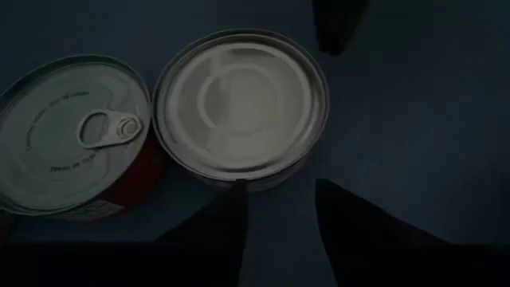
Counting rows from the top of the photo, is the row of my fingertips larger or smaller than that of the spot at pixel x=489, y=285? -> smaller
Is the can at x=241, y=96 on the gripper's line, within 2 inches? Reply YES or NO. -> YES
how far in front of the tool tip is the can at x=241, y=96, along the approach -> roughly 3.0 centimeters
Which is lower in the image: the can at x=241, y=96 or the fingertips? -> the fingertips
